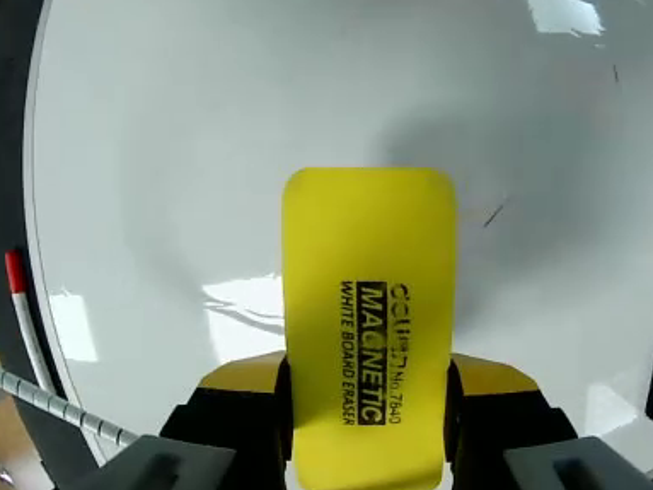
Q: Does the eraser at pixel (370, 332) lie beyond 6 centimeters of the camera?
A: Yes
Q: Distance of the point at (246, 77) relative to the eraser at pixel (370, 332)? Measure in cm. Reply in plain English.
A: The distance separating the eraser at pixel (370, 332) and the point at (246, 77) is roughly 16.2 centimeters.
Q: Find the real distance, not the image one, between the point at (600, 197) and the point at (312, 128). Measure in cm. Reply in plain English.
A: The distance from the point at (600, 197) to the point at (312, 128) is 17.1 centimeters.
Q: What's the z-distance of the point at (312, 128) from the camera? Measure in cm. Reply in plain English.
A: From the lens, the point at (312, 128) is about 18.4 centimeters away.
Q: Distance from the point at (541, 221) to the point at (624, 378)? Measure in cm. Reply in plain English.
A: The estimated distance from the point at (541, 221) to the point at (624, 378) is 13.6 centimeters.
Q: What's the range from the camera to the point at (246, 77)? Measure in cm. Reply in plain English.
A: By my estimate, the point at (246, 77) is 18.7 centimeters from the camera.
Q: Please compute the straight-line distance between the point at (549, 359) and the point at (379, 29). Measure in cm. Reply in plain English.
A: Between the point at (549, 359) and the point at (379, 29), the distance is 21.7 centimeters.
